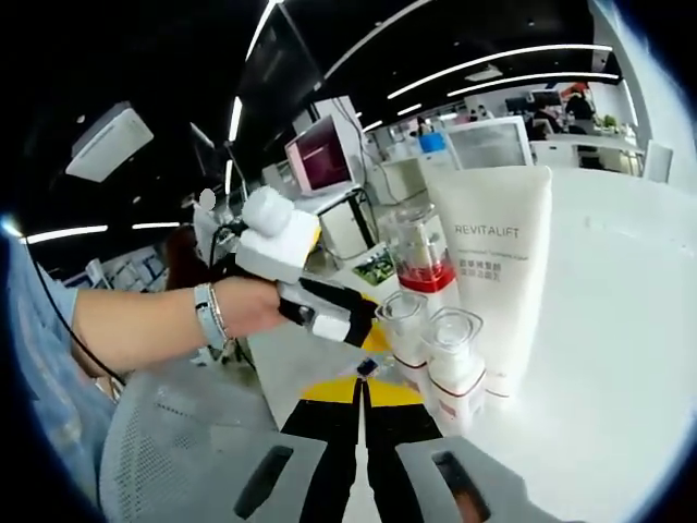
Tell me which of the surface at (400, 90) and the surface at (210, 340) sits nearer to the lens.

surface at (210, 340)

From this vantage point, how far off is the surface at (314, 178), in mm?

769

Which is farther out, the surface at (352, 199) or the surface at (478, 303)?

surface at (352, 199)

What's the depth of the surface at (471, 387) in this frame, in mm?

109

